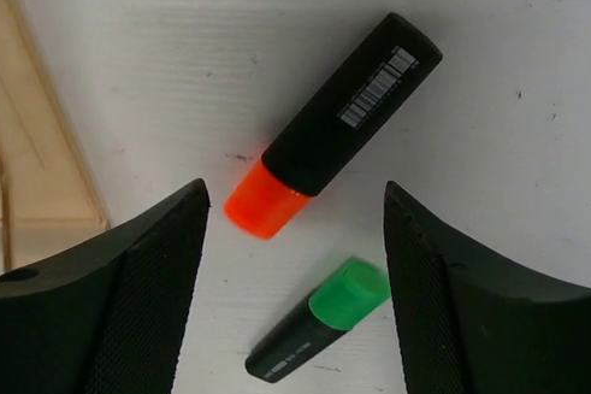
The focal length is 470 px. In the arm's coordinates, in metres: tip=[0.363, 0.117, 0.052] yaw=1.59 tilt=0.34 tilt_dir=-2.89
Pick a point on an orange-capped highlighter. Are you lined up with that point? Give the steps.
Orange-capped highlighter: at (338, 124)
Spot straight below the gripper: (303, 147)
Offset right in the picture ≈ 0.012 m
Offset up in the picture ≈ 0.010 m
Picture right, in the arm's axes = (cos(yaw), sin(yaw)) = (cos(1.59), sin(1.59)) = (-0.019, 1.000)
Picture up, in the arm's axes = (-sin(yaw), cos(yaw)) = (-1.000, -0.019)
Move = offset right × picture right + offset up × picture up = 0.012 × (-0.019, 1.000) + 0.010 × (-1.000, -0.019) = (-0.010, 0.012) m
New position = tip + move = (0.363, 0.117) + (-0.010, 0.012) = (0.353, 0.129) m
Length of the move = √((-0.010)² + 0.012²) = 0.016 m
Lined up (within 0.02 m)? 0.016 < 0.02, so yes
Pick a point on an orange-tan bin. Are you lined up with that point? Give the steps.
Orange-tan bin: at (1, 109)
Spot straight below the gripper: (303, 147)
Offset right in the picture ≈ -0.125 m
Offset up in the picture ≈ 0.003 m
Picture right, in the arm's axes = (cos(yaw), sin(yaw)) = (cos(1.59), sin(1.59)) = (-0.019, 1.000)
Picture up, in the arm's axes = (-sin(yaw), cos(yaw)) = (-1.000, -0.019)
Move = offset right × picture right + offset up × picture up = -0.125 × (-0.019, 1.000) + 0.003 × (-1.000, -0.019) = (-0.001, -0.125) m
New position = tip + move = (0.363, 0.117) + (-0.001, -0.125) = (0.362, -0.008) m
Length of the move = √((-0.001)² + (-0.125)²) = 0.125 m
Lined up (within 0.02 m)? 0.125 ≥ 0.02, so no
